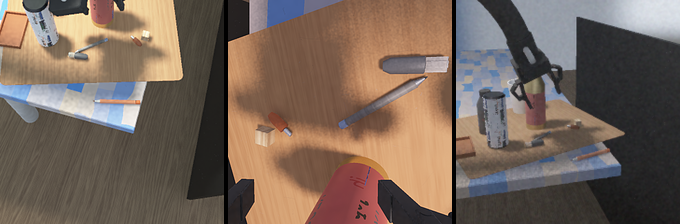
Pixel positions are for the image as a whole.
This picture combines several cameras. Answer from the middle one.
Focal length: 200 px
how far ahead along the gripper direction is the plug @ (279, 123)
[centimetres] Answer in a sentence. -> The forward offset of the plug @ (279, 123) from the gripper's fingertips along the tool axis is 10.0 centimetres.
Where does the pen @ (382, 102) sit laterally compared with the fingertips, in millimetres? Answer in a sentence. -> The lateral move that lines the hand up with the pen @ (382, 102) is 59 millimetres to the right.
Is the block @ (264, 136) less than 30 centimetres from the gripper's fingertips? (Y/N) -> Y.
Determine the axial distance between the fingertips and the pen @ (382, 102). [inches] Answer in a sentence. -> Projected onto the approach axis, the distance from the fingertips to the pen @ (382, 102) comes to 2.3 inches.
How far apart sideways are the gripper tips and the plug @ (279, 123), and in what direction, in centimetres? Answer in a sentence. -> Relative to the jaws, the side-to-side position of the plug @ (279, 123) is 4.0 centimetres to the left.
